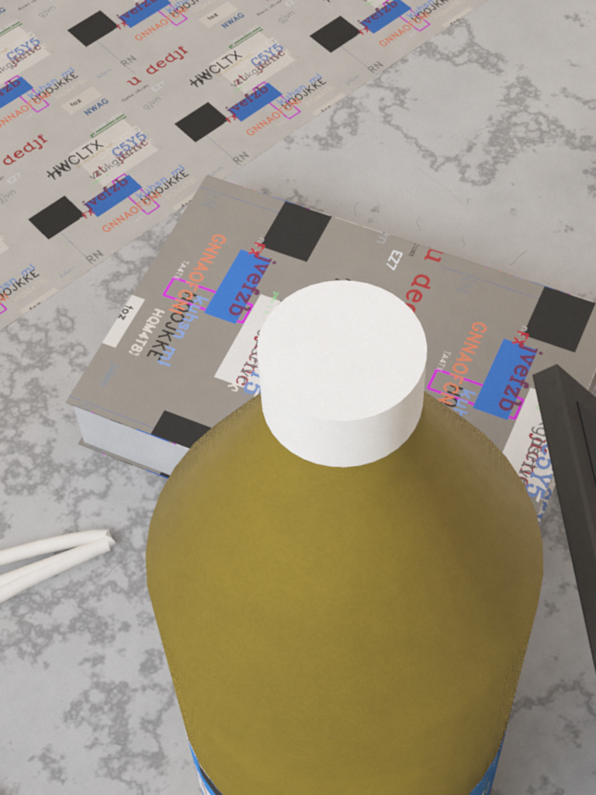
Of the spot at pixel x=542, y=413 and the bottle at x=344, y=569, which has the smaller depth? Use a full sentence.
Of the spot at pixel x=542, y=413 and the bottle at x=344, y=569, the shallower in depth is the bottle at x=344, y=569.
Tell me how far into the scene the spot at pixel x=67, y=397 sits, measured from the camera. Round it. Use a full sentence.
The distance from the camera to the spot at pixel x=67, y=397 is 0.63 m.
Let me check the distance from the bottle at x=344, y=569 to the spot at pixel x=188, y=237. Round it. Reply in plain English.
Straight-line distance, the bottle at x=344, y=569 to the spot at pixel x=188, y=237: 0.37 m.
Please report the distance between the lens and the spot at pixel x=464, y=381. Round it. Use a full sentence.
The z-distance from the camera to the spot at pixel x=464, y=381 is 0.59 m.
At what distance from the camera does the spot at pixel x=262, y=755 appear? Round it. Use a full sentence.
From where the picture was taken, the spot at pixel x=262, y=755 is about 0.32 m away.
